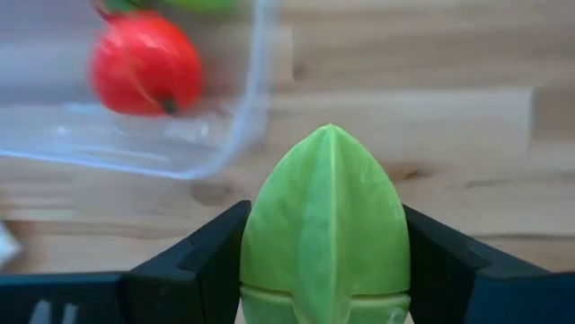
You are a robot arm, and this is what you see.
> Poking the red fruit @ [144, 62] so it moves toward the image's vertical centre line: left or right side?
left
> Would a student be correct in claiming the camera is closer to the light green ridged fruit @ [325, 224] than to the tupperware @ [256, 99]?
yes
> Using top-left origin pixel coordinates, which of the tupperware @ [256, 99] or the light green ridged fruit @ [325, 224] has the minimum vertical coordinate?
the tupperware
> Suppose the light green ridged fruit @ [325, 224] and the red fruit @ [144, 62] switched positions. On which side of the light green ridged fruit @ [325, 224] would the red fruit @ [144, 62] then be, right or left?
right
